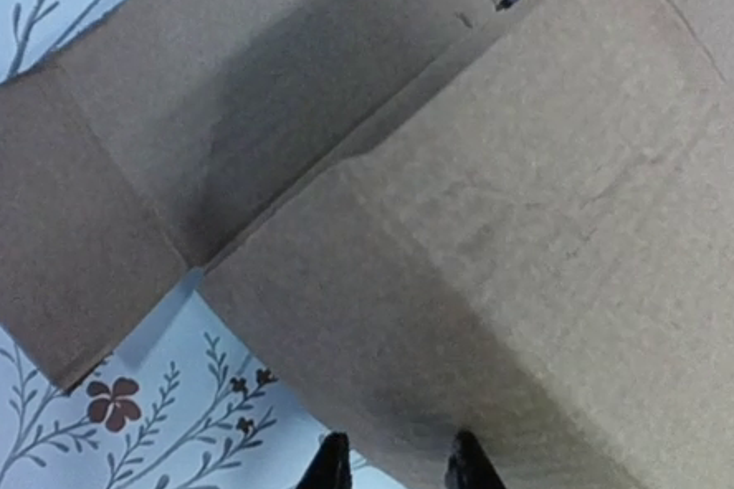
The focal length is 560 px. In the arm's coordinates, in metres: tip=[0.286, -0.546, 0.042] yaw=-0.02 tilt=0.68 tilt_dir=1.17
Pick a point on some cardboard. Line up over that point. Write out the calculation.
Cardboard: at (599, 242)
Where the gripper would land: (355, 411)
Gap right in the picture ≈ 0.018 m
Gap up in the picture ≈ 0.038 m
Picture right, in the arm's axes = (cos(yaw), sin(yaw)) = (cos(-0.02), sin(-0.02)) = (1.000, -0.020)
Picture up, in the arm's axes = (-sin(yaw), cos(yaw)) = (0.020, 1.000)
Move = gap right × picture right + gap up × picture up = 0.018 × (1.000, -0.020) + 0.038 × (0.020, 1.000) = (0.019, 0.038) m
New position = tip + move = (0.286, -0.546) + (0.019, 0.038) = (0.305, -0.508) m
Distance to move = √(0.019² + 0.038²) = 0.042 m
Lined up to begin with (within 0.02 m)? 0.042 ≥ 0.02, so no
